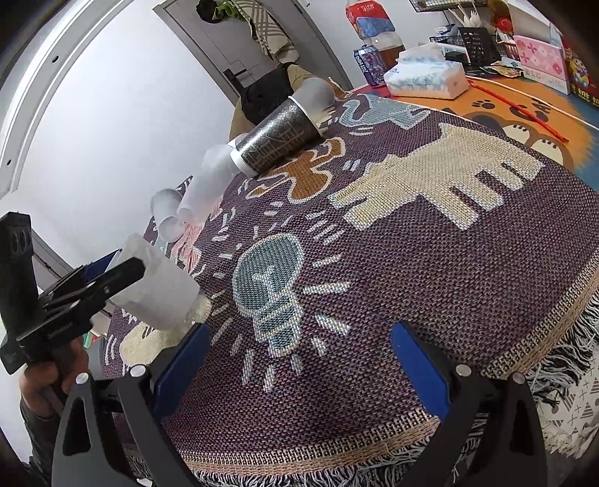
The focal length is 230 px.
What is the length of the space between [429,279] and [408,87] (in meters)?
0.380

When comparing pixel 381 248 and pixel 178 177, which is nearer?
pixel 381 248

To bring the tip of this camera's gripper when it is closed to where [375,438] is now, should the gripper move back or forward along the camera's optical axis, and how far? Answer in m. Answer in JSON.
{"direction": "back", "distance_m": 0.042}

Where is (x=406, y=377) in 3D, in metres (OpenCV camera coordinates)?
(0.057, 0.064, 0.101)

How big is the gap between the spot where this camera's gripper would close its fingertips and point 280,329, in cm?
4.2

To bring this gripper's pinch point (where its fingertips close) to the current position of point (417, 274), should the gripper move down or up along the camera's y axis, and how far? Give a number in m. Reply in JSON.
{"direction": "up", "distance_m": 0.026}

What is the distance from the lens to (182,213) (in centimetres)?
36.1

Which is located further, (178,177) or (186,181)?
(178,177)

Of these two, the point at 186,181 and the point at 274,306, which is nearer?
the point at 274,306

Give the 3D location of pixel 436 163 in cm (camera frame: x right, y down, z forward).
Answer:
(13.0, -8.9, 17.7)

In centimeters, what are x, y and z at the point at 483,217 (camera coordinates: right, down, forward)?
(13.2, -2.9, 12.4)

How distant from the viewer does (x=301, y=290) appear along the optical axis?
17.7 centimetres

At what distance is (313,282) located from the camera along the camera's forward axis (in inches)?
6.91

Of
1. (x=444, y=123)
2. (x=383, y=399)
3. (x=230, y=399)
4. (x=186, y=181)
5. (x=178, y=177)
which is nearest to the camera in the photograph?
(x=383, y=399)

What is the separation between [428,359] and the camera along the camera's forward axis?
0.074 meters

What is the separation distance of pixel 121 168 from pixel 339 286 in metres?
2.193

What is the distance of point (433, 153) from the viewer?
0.609 ft

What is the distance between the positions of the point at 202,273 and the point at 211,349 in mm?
111

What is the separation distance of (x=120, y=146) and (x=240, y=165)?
74.63 inches

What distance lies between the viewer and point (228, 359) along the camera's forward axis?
0.561 feet

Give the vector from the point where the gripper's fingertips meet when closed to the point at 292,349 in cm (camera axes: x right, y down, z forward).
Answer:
(-0.6, 2.7, 2.0)

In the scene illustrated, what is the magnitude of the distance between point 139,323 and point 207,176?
0.285 m

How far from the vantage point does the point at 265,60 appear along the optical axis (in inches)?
48.99

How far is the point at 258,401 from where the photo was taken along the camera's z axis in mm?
135

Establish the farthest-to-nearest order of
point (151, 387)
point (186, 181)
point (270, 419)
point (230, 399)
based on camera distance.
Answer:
point (186, 181) > point (230, 399) > point (270, 419) > point (151, 387)

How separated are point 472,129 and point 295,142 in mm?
254

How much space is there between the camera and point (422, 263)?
13.6cm
